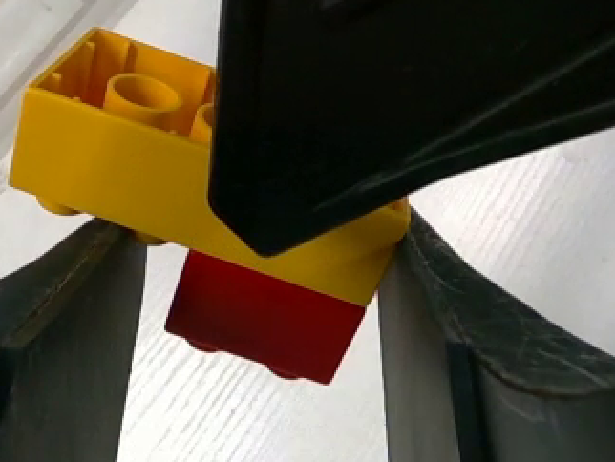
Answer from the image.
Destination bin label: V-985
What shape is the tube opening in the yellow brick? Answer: The tube opening is round.
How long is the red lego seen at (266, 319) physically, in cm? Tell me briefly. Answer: 3.1 cm or so.
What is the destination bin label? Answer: The destination bin label is V-985.
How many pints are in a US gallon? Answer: There are 8 pints in a US gallon.
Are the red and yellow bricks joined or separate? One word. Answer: Joined
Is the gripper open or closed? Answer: The gripper is closed around a toy brick, with its fingers held apart by it.
